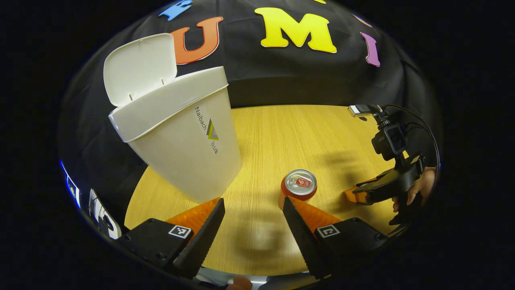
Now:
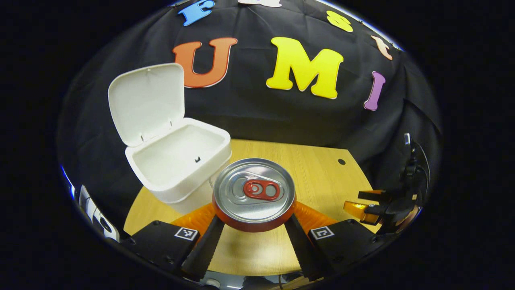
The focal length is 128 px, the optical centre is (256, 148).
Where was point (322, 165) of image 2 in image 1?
[345, 123]
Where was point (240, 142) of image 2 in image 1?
[247, 110]
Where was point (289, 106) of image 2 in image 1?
[290, 62]
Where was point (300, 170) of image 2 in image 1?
[320, 127]
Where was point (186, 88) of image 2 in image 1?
[180, 64]
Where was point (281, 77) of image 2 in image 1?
[274, 37]
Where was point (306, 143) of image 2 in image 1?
[320, 103]
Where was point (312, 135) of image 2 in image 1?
[324, 93]
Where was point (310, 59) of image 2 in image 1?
[298, 21]
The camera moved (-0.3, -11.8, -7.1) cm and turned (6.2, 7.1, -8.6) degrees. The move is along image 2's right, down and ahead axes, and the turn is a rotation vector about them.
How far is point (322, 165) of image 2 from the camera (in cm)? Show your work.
Match in image 1: (345, 123)
Lens distortion: too large to triangulate
Depth by eye ≈ 57.9 cm
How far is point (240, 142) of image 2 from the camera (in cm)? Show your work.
Match in image 1: (247, 110)
Lens distortion: too large to triangulate
Depth by eye ≈ 65.6 cm
